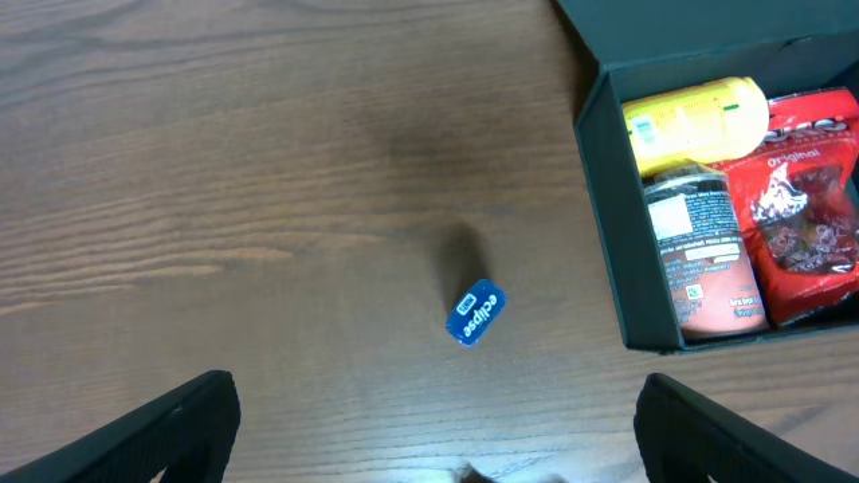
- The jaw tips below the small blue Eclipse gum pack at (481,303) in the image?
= Yep
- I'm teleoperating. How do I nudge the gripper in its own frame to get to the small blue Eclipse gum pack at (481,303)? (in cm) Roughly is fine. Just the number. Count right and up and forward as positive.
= +3, -7, +14
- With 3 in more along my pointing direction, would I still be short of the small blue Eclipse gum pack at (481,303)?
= Yep
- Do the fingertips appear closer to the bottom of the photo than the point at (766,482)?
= Nope
